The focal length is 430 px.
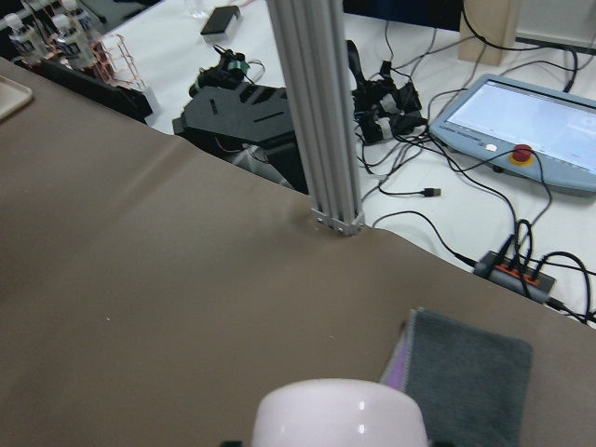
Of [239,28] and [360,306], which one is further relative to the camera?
[239,28]

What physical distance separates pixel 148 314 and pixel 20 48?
91.5 cm

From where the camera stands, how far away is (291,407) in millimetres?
133

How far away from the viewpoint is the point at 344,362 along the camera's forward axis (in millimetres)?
461

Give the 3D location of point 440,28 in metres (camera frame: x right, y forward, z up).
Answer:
(0.359, 1.089, 0.491)

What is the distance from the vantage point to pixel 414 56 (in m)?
1.007

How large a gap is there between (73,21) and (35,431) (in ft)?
3.004

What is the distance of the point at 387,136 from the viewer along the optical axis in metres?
0.828

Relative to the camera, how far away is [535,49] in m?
0.928

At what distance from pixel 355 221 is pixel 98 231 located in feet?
1.306

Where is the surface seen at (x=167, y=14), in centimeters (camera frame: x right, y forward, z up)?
(-44.1, 143.9, 69.5)

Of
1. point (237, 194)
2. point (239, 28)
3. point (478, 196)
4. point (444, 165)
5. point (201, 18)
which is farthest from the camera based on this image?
point (201, 18)

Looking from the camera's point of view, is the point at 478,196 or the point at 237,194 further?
the point at 478,196

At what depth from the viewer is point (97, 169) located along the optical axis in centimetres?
76.5

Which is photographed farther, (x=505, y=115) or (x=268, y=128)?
(x=505, y=115)

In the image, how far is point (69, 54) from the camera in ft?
3.300

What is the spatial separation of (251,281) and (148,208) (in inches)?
9.36

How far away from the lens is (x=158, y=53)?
1.255 m

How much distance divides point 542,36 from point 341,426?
3.497ft

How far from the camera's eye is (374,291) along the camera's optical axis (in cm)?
50.9

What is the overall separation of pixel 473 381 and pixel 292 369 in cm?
18.3

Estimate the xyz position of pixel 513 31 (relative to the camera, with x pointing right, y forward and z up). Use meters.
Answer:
(0.442, 0.886, 0.394)

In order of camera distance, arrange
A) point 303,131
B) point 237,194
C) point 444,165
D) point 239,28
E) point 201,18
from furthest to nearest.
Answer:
point 201,18 → point 239,28 → point 444,165 → point 237,194 → point 303,131
